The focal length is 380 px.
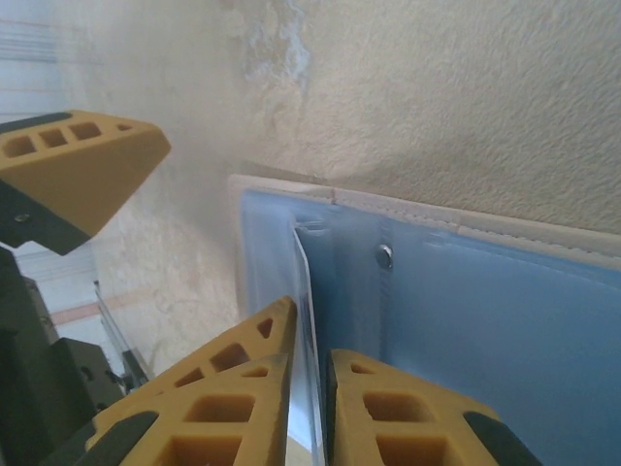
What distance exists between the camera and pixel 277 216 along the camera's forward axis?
0.134 meters

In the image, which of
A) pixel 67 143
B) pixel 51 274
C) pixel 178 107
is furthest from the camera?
pixel 51 274

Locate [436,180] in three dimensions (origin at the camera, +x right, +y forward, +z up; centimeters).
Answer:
(3.0, 9.0, 1.2)

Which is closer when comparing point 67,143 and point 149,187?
point 67,143

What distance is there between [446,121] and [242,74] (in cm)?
9.3

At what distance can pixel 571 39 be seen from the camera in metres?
0.064

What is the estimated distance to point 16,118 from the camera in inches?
21.47

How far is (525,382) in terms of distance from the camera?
8.0cm

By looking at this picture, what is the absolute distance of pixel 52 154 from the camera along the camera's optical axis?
0.473 ft

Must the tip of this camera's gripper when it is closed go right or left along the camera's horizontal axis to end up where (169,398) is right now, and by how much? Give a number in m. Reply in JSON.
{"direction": "left", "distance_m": 0.026}

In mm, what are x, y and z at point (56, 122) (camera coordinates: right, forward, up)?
(-103, 155, 44)

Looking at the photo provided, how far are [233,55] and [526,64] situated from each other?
0.114 meters

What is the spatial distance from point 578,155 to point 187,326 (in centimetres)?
25.9

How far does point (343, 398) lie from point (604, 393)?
0.156 ft

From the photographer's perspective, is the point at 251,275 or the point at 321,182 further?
the point at 251,275

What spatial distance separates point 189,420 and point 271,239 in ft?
0.261

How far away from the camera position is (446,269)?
8.9 centimetres

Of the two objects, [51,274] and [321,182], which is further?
[51,274]

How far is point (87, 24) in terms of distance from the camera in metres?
0.331

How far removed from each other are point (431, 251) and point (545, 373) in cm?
3.4

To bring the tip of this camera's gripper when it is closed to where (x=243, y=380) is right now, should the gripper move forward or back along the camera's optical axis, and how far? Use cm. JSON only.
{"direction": "back", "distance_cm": 1.9}

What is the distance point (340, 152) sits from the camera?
114 mm

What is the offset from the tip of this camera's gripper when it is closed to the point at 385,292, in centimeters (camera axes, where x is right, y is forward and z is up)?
(2.0, 0.8, 1.7)

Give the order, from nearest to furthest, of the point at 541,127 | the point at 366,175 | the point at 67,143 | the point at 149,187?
the point at 541,127
the point at 366,175
the point at 67,143
the point at 149,187

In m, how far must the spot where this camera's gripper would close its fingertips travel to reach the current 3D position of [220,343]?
0.031

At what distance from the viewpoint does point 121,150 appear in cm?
16.0

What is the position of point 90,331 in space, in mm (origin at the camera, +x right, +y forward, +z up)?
(-390, 680, -181)
